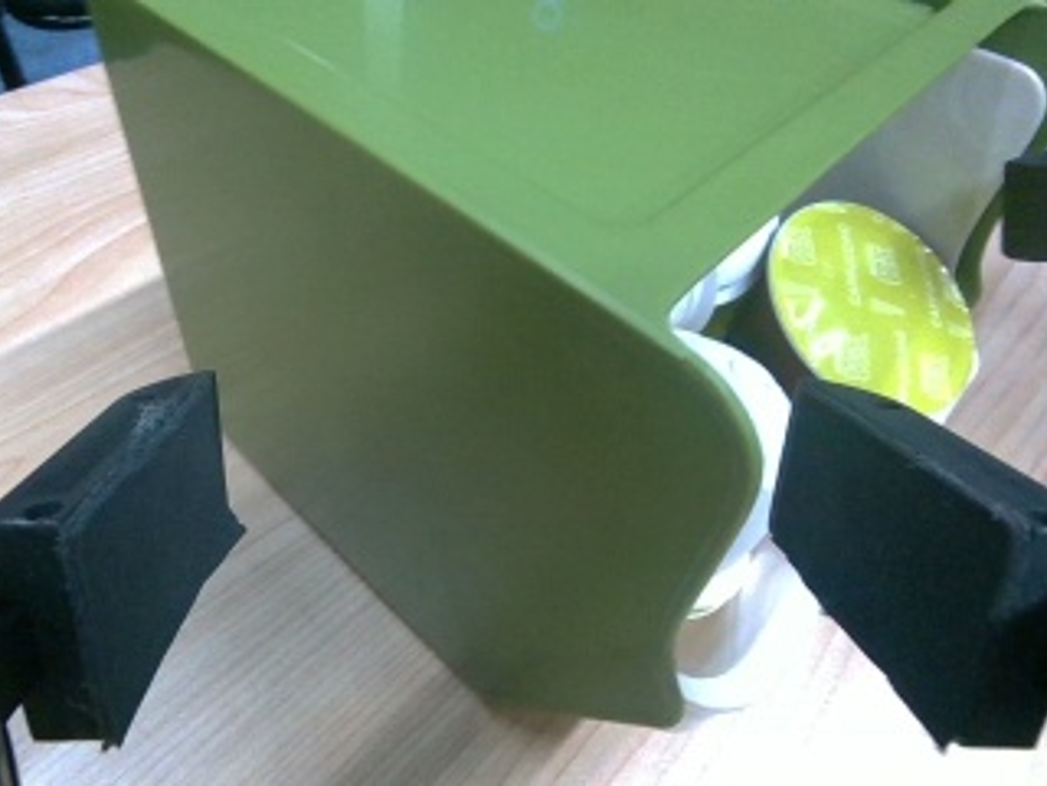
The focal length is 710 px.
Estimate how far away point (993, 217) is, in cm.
15.9
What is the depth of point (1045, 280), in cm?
29.0
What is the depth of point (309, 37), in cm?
11.7
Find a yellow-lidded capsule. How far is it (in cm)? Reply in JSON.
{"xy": [871, 309], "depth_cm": 15.4}
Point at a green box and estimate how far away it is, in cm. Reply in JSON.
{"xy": [462, 407], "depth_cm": 10.5}
